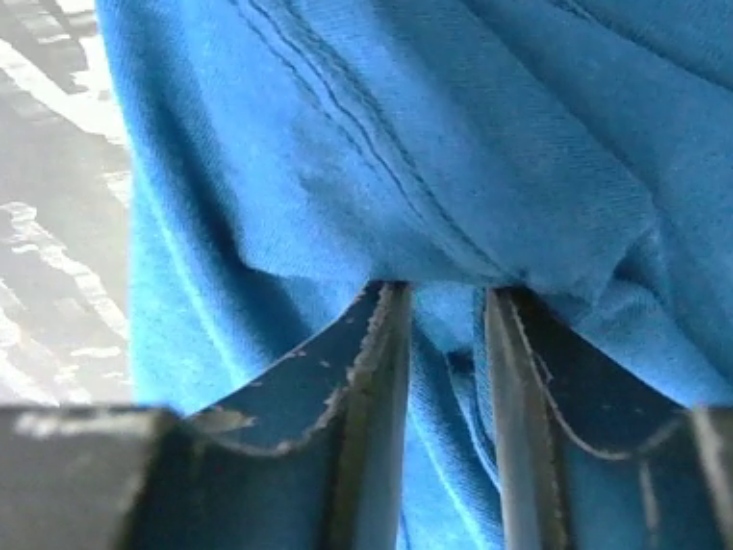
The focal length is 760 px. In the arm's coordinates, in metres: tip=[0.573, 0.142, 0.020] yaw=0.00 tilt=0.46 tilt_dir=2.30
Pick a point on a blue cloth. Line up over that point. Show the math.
Blue cloth: pixel (414, 50)
Spot straight below the gripper: (445, 271)
Error right in the picture ≈ -0.002 m
Error up in the picture ≈ 0.049 m
Picture right, in the arm's axes = (cos(yaw), sin(yaw)) = (cos(0.00), sin(0.00)) = (1.000, 0.000)
Picture up, in the arm's axes = (-sin(yaw), cos(yaw)) = (0.000, 1.000)
Move = error right × picture right + error up × picture up = -0.002 × (1.000, 0.000) + 0.049 × (0.000, 1.000) = (-0.002, 0.049) m
Goal = tip + move = (0.573, 0.142) + (-0.002, 0.049) = (0.571, 0.191) m
Distance to move = √((-0.002)² + 0.049²) = 0.049 m
Lined up before moving (within 0.02 m)? 0.049 ≥ 0.02, so no
